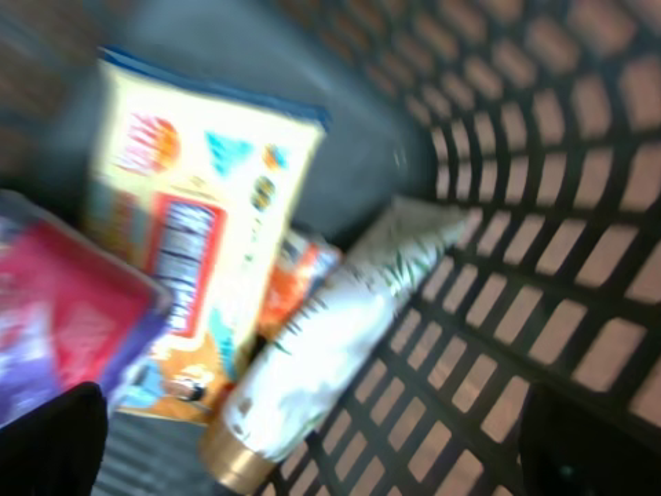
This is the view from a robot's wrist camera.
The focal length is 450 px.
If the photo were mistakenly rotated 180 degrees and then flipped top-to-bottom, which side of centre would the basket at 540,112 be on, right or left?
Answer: left
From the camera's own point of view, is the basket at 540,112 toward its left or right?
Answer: right
